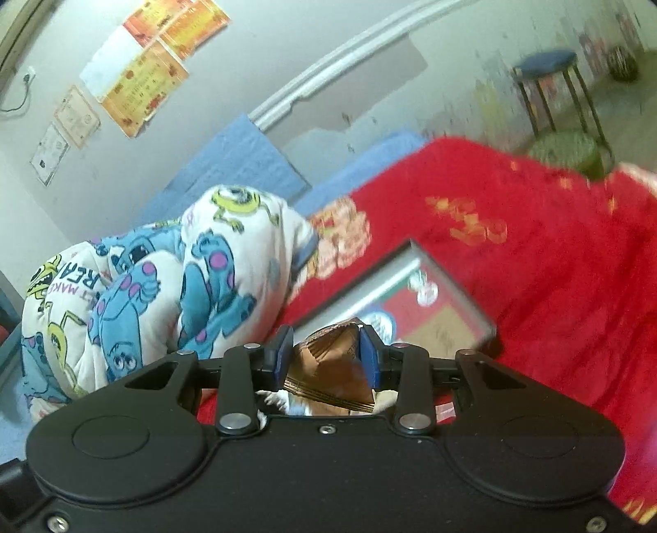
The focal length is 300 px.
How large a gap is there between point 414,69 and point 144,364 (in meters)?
1.314

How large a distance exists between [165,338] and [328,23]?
3.875 feet

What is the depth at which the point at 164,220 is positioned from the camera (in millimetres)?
1206

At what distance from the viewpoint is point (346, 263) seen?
0.556m

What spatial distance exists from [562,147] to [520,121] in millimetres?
503

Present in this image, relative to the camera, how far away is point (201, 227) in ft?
1.850

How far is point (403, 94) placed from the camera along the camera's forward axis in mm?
1078

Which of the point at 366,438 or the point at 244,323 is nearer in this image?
the point at 366,438

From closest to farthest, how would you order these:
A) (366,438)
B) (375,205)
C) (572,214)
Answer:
(366,438)
(572,214)
(375,205)

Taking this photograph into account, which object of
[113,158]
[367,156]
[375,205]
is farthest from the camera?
[113,158]

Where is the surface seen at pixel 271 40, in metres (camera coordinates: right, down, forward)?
(-0.213, -0.832, 0.940)

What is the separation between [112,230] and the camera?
120.6 cm

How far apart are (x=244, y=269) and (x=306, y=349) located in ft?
1.366

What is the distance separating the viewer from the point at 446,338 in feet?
1.026

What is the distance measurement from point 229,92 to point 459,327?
3.731 ft

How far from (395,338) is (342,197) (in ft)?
1.629

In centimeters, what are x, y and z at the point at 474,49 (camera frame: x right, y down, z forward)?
(63.9, -90.6, 98.3)

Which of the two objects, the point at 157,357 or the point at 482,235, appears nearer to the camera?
the point at 482,235

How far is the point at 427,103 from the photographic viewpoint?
109.6 centimetres

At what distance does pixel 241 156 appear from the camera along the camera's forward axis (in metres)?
1.139

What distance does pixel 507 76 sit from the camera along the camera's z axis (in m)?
1.037

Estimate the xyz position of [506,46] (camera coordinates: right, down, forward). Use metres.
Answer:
(0.825, -0.974, 0.966)

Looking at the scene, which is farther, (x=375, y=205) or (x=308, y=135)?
(x=308, y=135)
